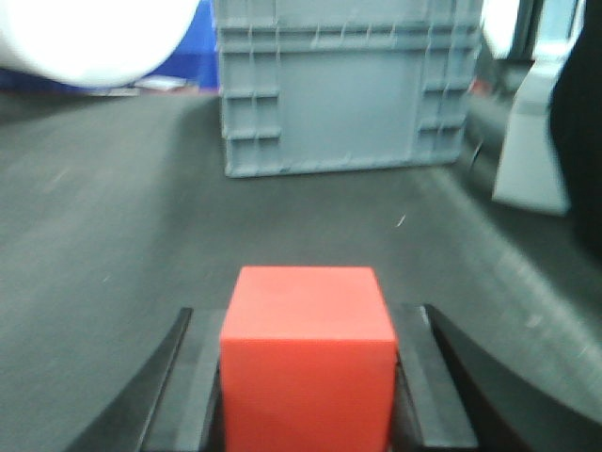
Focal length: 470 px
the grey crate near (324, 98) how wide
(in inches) 8.8 in
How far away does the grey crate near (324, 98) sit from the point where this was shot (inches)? 28.9 in
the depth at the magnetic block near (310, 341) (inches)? 3.4 in
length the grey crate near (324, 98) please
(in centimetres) 38.8 cm
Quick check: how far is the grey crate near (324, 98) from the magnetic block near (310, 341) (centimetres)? 67.8 cm
